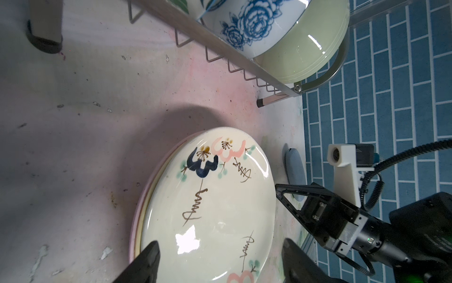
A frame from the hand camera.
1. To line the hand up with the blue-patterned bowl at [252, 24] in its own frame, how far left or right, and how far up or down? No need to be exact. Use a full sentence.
In the gripper's frame, pointing the fingers straight at the blue-patterned bowl at [252, 24] calls for a shift of 0.02 m right and 0.11 m up.
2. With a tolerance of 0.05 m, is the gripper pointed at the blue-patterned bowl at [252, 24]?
No.
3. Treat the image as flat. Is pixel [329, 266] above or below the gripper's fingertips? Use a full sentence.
In the image, pixel [329, 266] is below the gripper's fingertips.
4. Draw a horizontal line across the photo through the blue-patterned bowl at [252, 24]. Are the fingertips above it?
No.
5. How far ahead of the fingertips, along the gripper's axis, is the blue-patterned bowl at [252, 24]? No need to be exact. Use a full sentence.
Moving straight along its axis, the tool tip reaches the level of the blue-patterned bowl at [252, 24] after 0.08 m.
